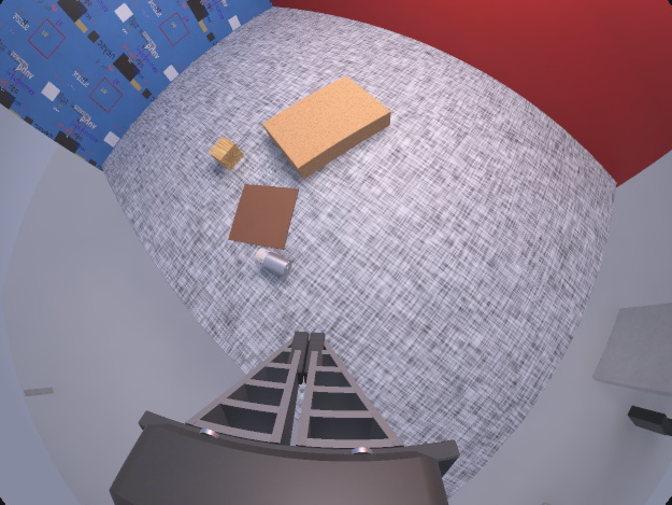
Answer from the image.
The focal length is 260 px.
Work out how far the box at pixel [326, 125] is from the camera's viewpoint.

38 cm, roughly.

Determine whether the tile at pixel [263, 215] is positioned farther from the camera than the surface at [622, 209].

No.

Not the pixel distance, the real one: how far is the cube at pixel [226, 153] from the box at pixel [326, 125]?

About 18 cm apart.

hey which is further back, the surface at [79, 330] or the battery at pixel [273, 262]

That would be the surface at [79, 330].

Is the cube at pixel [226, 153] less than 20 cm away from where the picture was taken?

No.

